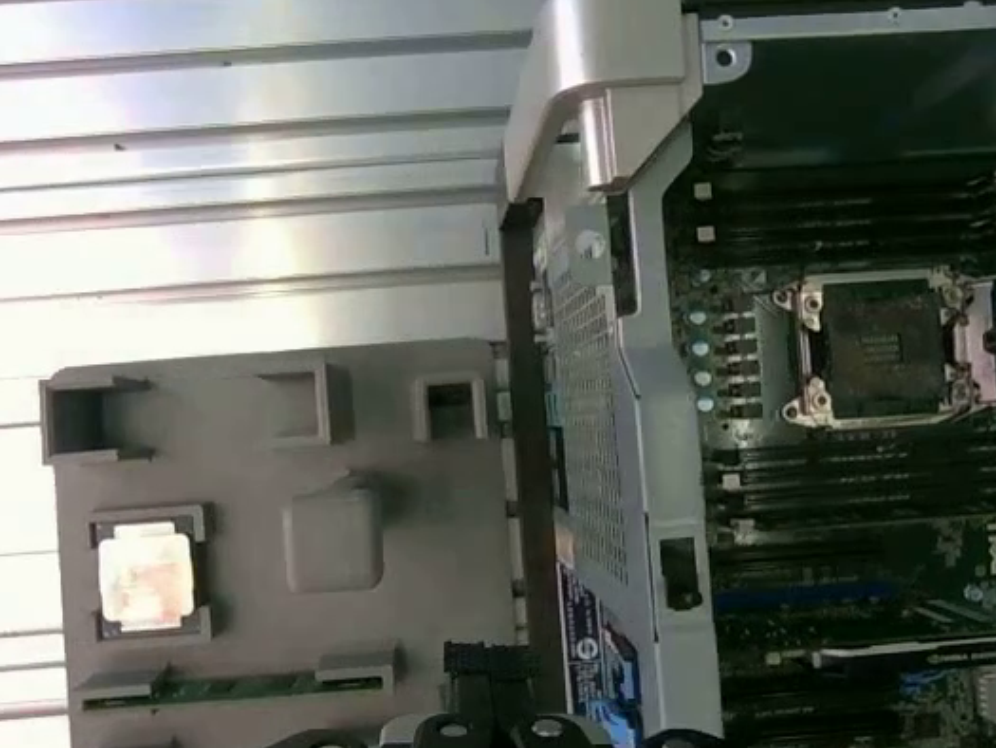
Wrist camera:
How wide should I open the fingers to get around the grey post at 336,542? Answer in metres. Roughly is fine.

0.03 metres

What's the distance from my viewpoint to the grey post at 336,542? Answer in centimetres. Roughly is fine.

23 centimetres

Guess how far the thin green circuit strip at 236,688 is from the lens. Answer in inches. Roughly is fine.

14 inches

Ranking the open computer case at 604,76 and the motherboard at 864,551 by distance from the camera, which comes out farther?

The motherboard

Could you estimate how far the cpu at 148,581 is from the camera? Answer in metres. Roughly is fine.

0.35 metres

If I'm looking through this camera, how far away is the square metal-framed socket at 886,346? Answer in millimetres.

362 millimetres

